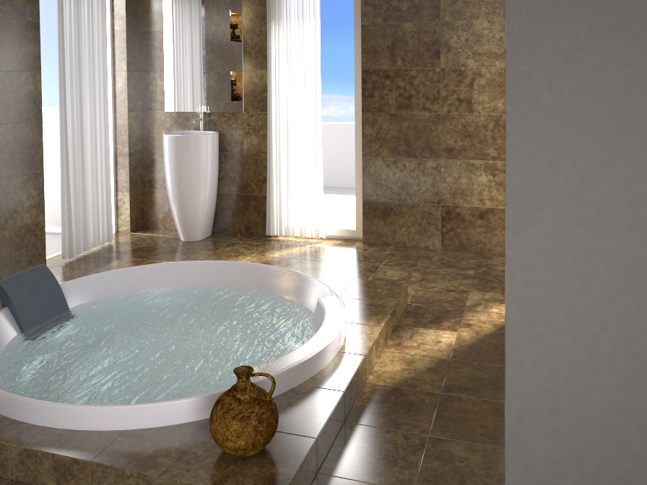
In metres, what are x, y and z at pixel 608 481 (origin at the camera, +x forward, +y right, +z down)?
(1.09, 0.45, 0.37)

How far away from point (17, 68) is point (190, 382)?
105 inches

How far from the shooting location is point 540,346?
1.07 metres

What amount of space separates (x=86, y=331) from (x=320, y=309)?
3.93 feet

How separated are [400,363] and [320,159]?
2.34 m

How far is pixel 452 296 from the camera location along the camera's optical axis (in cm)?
403

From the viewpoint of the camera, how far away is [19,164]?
14.3 feet

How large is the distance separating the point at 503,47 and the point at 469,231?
1.44 m

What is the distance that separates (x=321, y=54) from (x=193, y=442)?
1807 cm

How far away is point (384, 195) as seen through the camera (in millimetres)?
5052

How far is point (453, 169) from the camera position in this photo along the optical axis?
4821mm

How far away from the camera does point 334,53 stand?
63.3 ft

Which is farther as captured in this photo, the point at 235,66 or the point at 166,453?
the point at 235,66

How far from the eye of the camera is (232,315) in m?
3.58

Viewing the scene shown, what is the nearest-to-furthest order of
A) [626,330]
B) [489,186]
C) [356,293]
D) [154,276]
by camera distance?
1. [626,330]
2. [356,293]
3. [154,276]
4. [489,186]

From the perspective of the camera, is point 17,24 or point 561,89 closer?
point 561,89

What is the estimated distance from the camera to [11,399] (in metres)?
2.52

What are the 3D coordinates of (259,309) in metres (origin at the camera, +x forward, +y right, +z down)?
(3.67, -0.36, 0.36)

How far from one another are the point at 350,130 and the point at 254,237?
270cm

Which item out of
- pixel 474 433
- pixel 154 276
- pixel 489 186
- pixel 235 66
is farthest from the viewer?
pixel 235 66

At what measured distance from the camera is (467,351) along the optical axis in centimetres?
329

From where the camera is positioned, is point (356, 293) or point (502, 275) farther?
point (502, 275)

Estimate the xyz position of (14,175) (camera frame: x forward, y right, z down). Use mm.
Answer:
(4323, -2119, -462)
